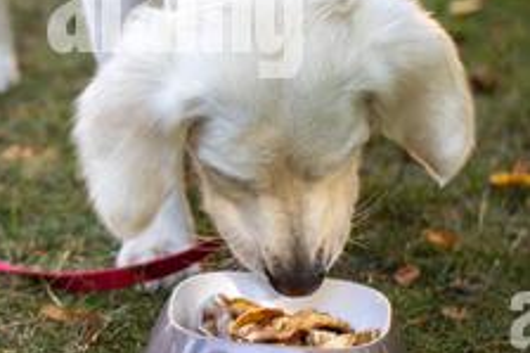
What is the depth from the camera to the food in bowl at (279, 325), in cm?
314.1
